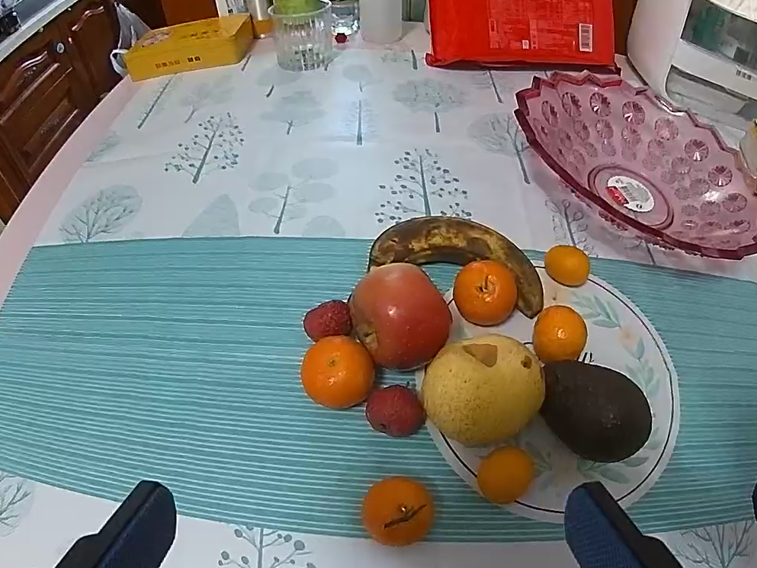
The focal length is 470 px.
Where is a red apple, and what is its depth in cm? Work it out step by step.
Position in the image: (399, 316)
Edge pixels: (362, 343), (437, 288)
Apparent size = √((437 − 362)² + (343 − 288)²) = 93 px
Actual size ≈ 5.7 cm
Distance = focal length × actual size ÷ apparent size = 470 × 5.7 ÷ 93 = 28.8 cm
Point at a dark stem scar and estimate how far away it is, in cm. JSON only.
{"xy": [397, 510], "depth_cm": 23.9}
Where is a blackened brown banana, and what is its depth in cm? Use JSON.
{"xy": [457, 255], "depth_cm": 34.4}
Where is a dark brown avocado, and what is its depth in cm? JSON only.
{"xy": [595, 411], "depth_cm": 25.0}
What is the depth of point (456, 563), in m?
0.253
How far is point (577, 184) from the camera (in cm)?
31.2
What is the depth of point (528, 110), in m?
0.373
